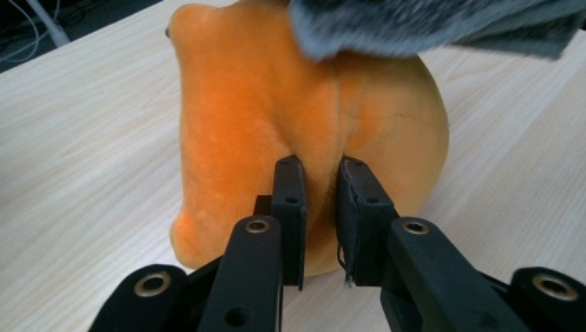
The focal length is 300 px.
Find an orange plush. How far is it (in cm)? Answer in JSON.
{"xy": [274, 105], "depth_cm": 9.7}
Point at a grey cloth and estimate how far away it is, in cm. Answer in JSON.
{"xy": [379, 28], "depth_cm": 8.9}
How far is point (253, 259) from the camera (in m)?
0.060
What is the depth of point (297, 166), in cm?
9.3
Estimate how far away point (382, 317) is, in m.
0.155
